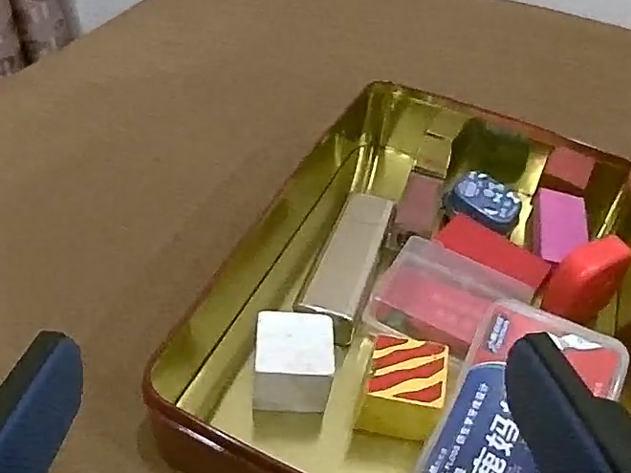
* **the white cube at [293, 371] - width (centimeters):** 3
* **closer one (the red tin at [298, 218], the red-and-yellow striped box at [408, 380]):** red-and-yellow striped box
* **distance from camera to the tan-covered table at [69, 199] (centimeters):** 36
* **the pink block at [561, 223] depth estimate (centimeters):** 30
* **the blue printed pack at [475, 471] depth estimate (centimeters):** 16
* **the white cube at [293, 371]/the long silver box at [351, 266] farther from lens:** long silver box
